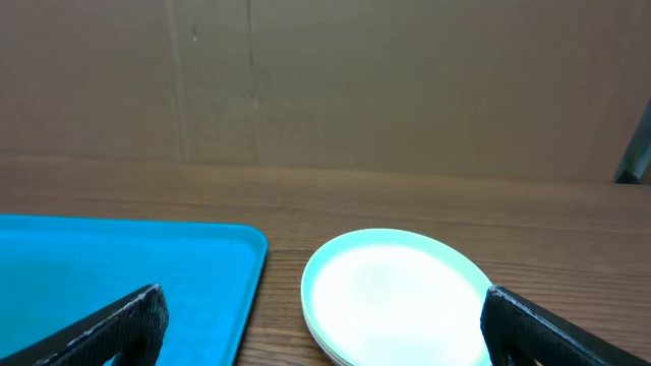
What's the horizontal offset of the plates located at (397, 296) from the tool tip in this view in cm?
7.2 cm right.

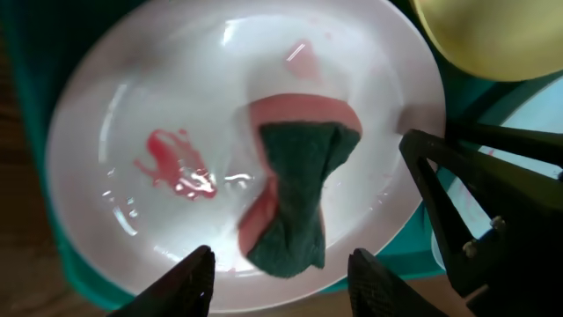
What's the horizontal offset of the white plate located at (115, 115) from the tool tip in this view in cm?
6.8 cm left.

